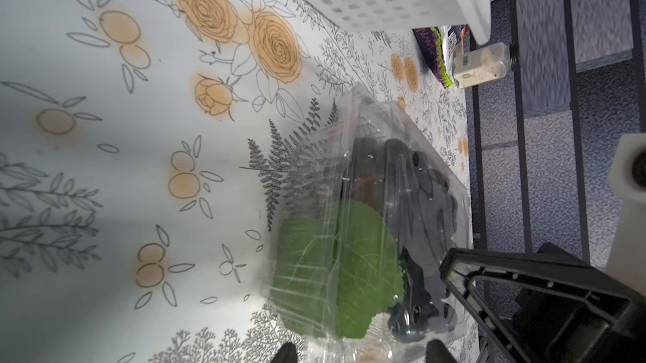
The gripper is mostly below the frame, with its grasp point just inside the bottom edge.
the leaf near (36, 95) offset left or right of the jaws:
left 10.3 cm
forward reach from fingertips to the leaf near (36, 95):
3.0 cm
